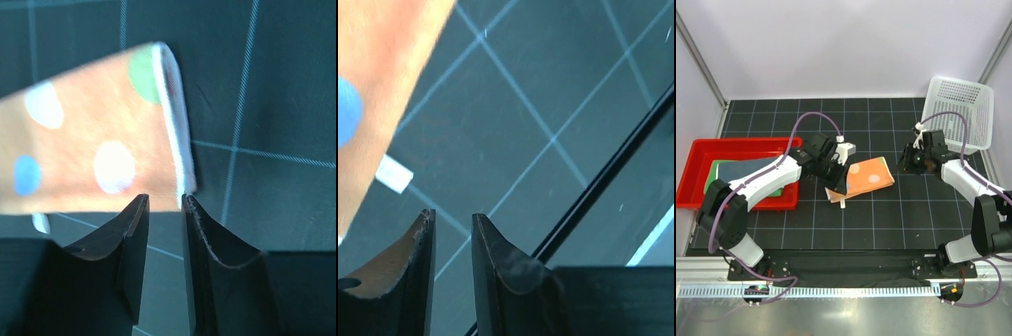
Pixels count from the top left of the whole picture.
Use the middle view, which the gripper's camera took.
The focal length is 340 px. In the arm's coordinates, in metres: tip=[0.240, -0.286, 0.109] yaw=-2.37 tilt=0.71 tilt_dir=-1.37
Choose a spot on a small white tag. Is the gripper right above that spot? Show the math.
Small white tag: at (393, 174)
Spot straight below the gripper: (394, 165)
Error right in the image ≈ -0.001 m
Error up in the image ≈ -0.006 m
Image right, in the arm's axes = (cos(yaw), sin(yaw)) = (cos(-2.37), sin(-2.37)) = (-0.717, -0.697)
Image up, in the arm's axes = (-sin(yaw), cos(yaw)) = (0.697, -0.717)
Move = error right * image right + error up * image up = -0.001 * (-0.717, -0.697) + (-0.006) * (0.697, -0.717) = (-0.003, 0.005) m
Target = tip + move = (0.240, -0.286) + (-0.003, 0.005) = (0.237, -0.281) m
Length of the move = sqrt((-0.003)^2 + 0.005^2) = 0.006 m
Lined up (within 0.02 m)? 0.006 < 0.02, so yes
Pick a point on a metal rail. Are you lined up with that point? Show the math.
Metal rail: at (656, 115)
Spot straight below the gripper: (394, 165)
Error right in the image ≈ 0.273 m
Error up in the image ≈ 0.022 m
Image right, in the arm's axes = (cos(yaw), sin(yaw)) = (cos(-2.37), sin(-2.37)) = (-0.717, -0.697)
Image up, in the arm's axes = (-sin(yaw), cos(yaw)) = (0.697, -0.717)
Move = error right * image right + error up * image up = 0.273 * (-0.717, -0.697) + 0.022 * (0.697, -0.717) = (-0.180, -0.206) m
Target = tip + move = (0.240, -0.286) + (-0.180, -0.206) = (0.060, -0.492) m
Length of the move = sqrt((-0.180)^2 + (-0.206)^2) = 0.274 m
Lined up (within 0.02 m)? 0.274 >= 0.02, so no
